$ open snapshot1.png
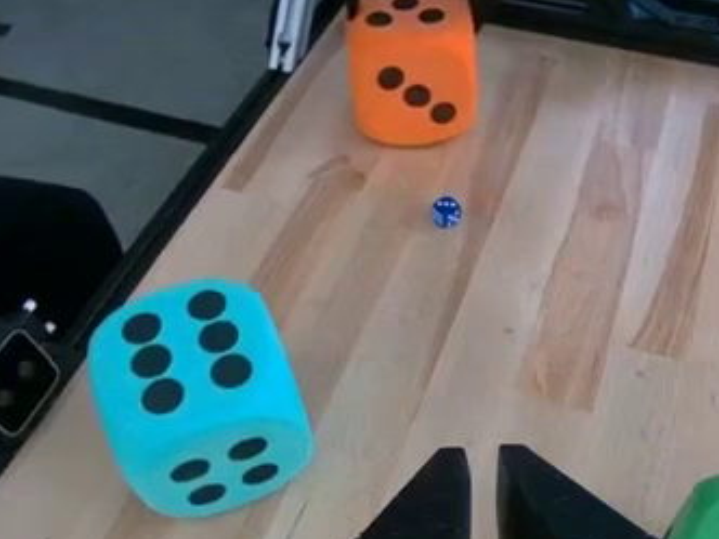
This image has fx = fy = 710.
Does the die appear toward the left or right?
Left.
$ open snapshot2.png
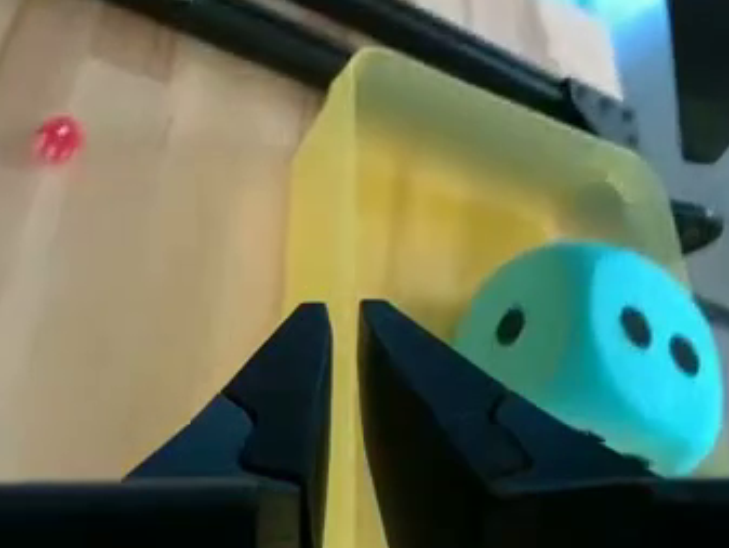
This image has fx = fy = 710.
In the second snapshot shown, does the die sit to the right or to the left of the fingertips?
Right.
